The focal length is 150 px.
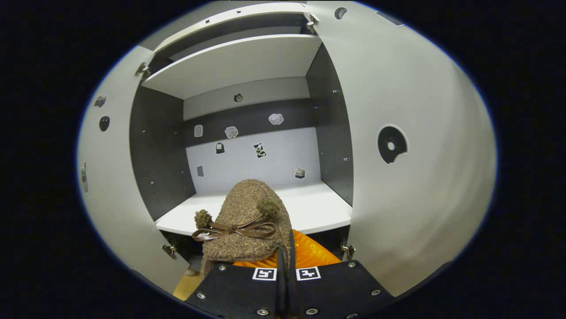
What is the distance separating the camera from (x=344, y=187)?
305 millimetres

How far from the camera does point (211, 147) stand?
18.45 inches

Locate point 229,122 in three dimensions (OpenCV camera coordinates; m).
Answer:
(-0.192, -0.160, 0.458)

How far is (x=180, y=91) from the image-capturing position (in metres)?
0.333

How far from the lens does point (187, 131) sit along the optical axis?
1.455ft

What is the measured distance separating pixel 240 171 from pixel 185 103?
15.43 inches

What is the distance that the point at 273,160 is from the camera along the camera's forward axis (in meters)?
0.499

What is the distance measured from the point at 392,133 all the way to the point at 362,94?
0.239 feet

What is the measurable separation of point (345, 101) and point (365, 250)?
0.289 meters

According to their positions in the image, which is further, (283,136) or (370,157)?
(283,136)

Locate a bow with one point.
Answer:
[234,230]

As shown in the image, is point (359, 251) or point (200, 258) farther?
point (200, 258)

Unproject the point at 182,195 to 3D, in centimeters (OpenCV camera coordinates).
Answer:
(-35.8, 13.0, 39.6)

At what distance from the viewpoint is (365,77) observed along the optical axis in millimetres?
122

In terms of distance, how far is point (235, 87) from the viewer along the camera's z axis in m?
0.431

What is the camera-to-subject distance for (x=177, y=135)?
1.305 ft

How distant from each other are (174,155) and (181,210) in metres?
0.212

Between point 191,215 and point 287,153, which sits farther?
point 287,153
